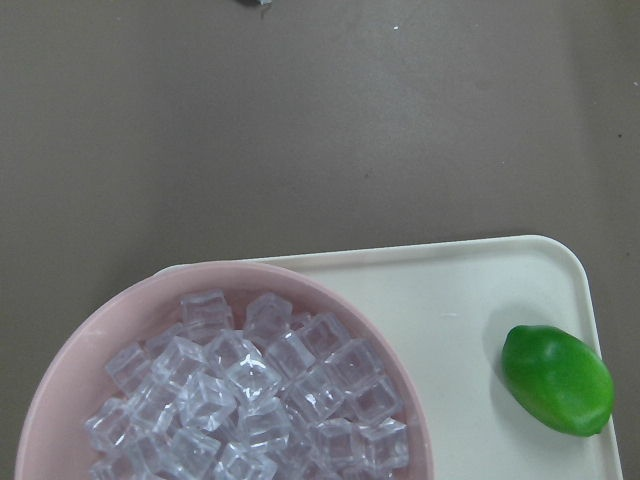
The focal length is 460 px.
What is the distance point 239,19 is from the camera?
1.223 feet

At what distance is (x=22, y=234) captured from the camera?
35.2cm

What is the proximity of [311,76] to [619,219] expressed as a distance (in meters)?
0.248

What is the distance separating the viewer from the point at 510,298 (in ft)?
1.041

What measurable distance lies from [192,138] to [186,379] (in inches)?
7.23

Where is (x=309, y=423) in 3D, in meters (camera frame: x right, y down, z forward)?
(-0.007, 0.103, 0.257)

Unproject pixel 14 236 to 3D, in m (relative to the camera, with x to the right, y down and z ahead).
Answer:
(-0.234, -0.002, 0.352)

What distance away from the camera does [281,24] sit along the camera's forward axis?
37.0 cm

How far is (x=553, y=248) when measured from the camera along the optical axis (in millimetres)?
320

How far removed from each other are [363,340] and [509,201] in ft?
0.536

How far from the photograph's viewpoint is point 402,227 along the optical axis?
33.4 centimetres

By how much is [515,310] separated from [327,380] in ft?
0.476

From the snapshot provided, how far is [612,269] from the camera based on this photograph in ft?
1.048

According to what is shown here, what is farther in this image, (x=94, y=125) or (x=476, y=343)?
(x=94, y=125)

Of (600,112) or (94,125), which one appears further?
(94,125)

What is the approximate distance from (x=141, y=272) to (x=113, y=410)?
104 millimetres

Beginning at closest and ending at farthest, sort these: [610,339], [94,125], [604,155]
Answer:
[610,339], [604,155], [94,125]

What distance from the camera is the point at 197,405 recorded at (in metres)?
0.262

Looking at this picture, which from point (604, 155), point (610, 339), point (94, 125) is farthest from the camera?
point (94, 125)

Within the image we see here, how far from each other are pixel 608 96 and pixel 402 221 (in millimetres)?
180

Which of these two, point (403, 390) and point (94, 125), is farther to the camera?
point (94, 125)

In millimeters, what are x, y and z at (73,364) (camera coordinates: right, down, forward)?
(-131, 66, 243)

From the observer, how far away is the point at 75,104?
14.50 inches
